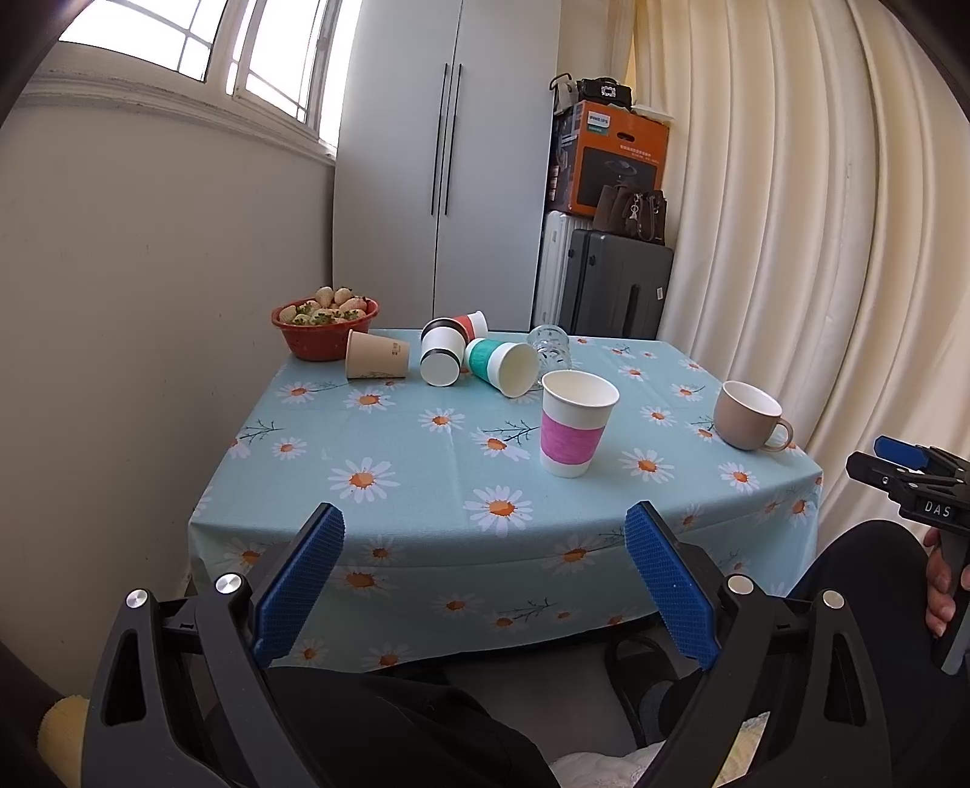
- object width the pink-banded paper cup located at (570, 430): 6.0 cm
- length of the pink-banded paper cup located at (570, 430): 10.6 cm
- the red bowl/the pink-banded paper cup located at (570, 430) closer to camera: the pink-banded paper cup
